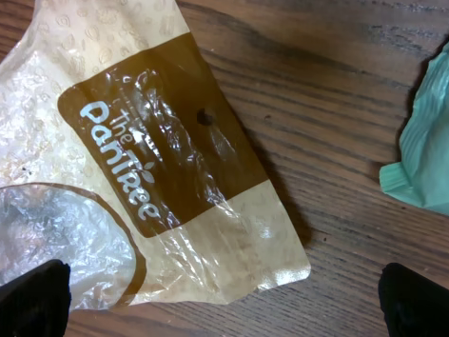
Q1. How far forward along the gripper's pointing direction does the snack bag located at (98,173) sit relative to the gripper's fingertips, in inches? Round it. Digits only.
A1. 2

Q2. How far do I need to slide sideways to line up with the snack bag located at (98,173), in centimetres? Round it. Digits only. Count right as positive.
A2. -6

